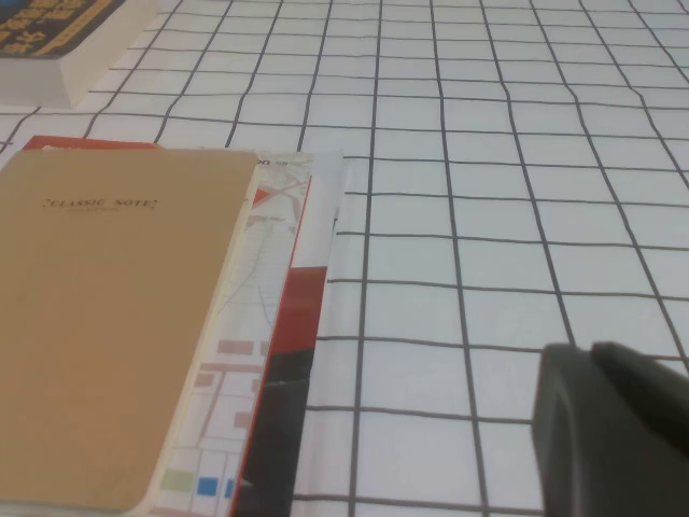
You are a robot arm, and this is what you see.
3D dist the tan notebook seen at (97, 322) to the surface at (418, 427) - 138 millimetres
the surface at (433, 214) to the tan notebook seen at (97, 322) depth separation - 106 millimetres
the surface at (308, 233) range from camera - 357 millimetres
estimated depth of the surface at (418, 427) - 263 millimetres
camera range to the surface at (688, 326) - 305 millimetres
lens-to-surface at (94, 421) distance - 232 millimetres
